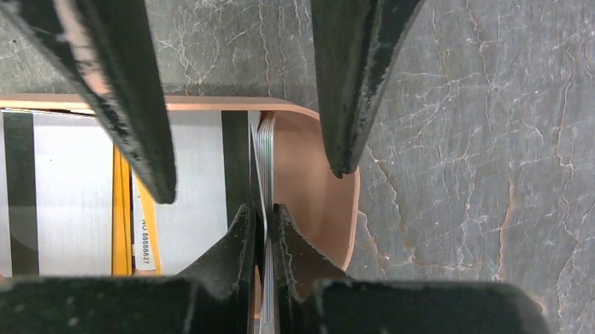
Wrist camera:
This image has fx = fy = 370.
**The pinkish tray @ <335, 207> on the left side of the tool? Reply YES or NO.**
NO.

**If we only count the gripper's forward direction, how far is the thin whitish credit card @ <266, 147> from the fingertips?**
It's 1.5 inches.

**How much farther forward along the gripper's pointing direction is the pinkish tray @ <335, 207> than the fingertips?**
The pinkish tray @ <335, 207> is 0.6 inches ahead.

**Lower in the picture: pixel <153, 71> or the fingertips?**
In the picture, the fingertips appear lower than pixel <153, 71>.

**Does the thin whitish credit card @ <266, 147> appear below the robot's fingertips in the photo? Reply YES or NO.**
NO.

